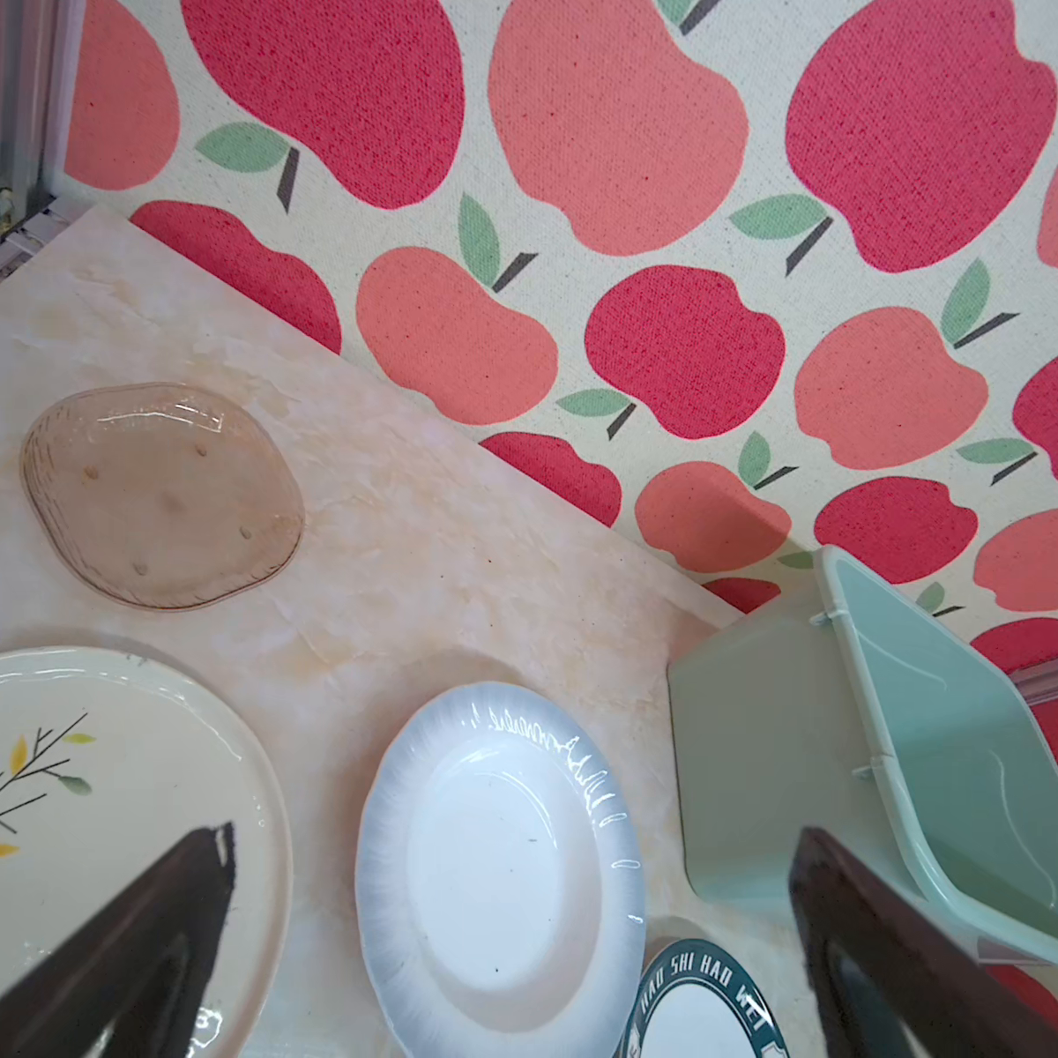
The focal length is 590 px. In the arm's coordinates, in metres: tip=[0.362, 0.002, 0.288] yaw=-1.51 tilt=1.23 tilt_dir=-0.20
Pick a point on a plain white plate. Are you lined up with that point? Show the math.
Plain white plate: at (499, 872)
Spot straight below the gripper: (155, 968)
Offset right in the image: about 0.189 m
Offset up in the image: about 0.055 m
Image right, in the arm's axes = (cos(yaw), sin(yaw)) = (cos(-1.51), sin(-1.51)) = (0.061, -0.998)
Image up, in the arm's axes = (-sin(yaw), cos(yaw)) = (0.998, 0.061)
Move = offset right * image right + offset up * image up = 0.189 * (0.061, -0.998) + 0.055 * (0.998, 0.061) = (0.066, -0.185) m
New position = tip + move = (0.362, 0.002) + (0.066, -0.185) = (0.428, -0.183) m
Distance to move = sqrt(0.066^2 + (-0.185)^2) = 0.196 m
Lined up (within 0.02 m)? 0.196 >= 0.02, so no
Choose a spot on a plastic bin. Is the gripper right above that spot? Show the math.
Plastic bin: at (852, 725)
Spot straight below the gripper: (155, 968)
Offset right in the image: about 0.366 m
Offset up in the image: about 0.132 m
Image right, in the arm's axes = (cos(yaw), sin(yaw)) = (cos(-1.51), sin(-1.51)) = (0.061, -0.998)
Image up, in the arm's axes = (-sin(yaw), cos(yaw)) = (0.998, 0.061)
Move = offset right * image right + offset up * image up = 0.366 * (0.061, -0.998) + 0.132 * (0.998, 0.061) = (0.154, -0.357) m
New position = tip + move = (0.362, 0.002) + (0.154, -0.357) = (0.516, -0.355) m
Distance to move = sqrt(0.154^2 + (-0.357)^2) = 0.389 m
Lined up (within 0.02 m)? 0.389 >= 0.02, so no
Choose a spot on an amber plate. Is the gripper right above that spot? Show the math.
Amber plate: at (164, 497)
Spot straight below the gripper: (155, 968)
Offset right in the image: about -0.072 m
Offset up in the image: about 0.226 m
Image right, in the arm's axes = (cos(yaw), sin(yaw)) = (cos(-1.51), sin(-1.51)) = (0.061, -0.998)
Image up, in the arm's axes = (-sin(yaw), cos(yaw)) = (0.998, 0.061)
Move = offset right * image right + offset up * image up = -0.072 * (0.061, -0.998) + 0.226 * (0.998, 0.061) = (0.221, 0.086) m
New position = tip + move = (0.362, 0.002) + (0.221, 0.086) = (0.583, 0.088) m
Distance to move = sqrt(0.221^2 + 0.086^2) = 0.237 m
Lined up (within 0.02 m)? 0.237 >= 0.02, so no
